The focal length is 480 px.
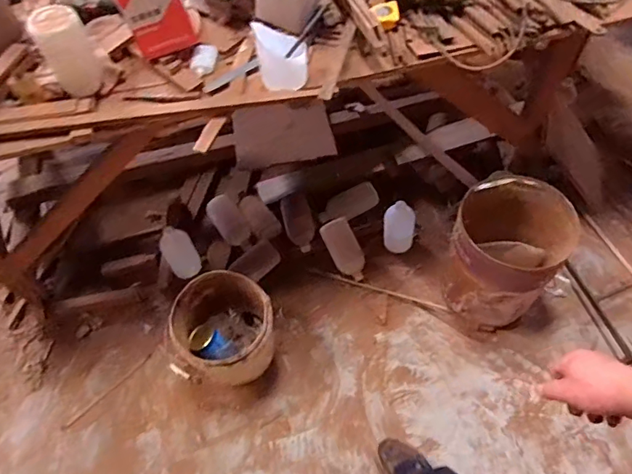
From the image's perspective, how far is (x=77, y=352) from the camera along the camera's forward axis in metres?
1.49

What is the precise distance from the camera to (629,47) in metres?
1.83

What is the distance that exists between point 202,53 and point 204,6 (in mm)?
168

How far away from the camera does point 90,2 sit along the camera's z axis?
111.8cm

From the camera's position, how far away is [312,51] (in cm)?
107.1

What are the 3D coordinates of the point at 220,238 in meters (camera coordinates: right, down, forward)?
(-0.320, 0.005, 1.611)

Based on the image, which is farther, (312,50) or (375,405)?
(375,405)

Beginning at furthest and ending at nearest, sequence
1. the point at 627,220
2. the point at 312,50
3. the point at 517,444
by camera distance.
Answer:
1. the point at 627,220
2. the point at 517,444
3. the point at 312,50

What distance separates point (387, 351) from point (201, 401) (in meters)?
0.55

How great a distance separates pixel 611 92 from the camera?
1.89 m

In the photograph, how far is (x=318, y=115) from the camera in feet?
5.42

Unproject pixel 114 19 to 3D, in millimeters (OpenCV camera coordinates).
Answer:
(-451, -488, 1074)

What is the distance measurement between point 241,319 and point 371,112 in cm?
82.8

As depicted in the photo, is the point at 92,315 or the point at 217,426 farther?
the point at 92,315

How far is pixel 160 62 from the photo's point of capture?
1.04 meters

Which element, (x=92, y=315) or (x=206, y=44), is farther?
(x=92, y=315)

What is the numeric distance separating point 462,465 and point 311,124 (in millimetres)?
1137

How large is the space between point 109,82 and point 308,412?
967 millimetres

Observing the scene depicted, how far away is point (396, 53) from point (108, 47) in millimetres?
640

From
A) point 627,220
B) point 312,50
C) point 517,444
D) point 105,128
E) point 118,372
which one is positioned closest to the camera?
point 105,128

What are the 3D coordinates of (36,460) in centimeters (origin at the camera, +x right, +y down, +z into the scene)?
(-74.7, 59.6, 128.1)

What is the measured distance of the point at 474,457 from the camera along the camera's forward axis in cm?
123.7

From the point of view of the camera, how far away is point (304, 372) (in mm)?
1406
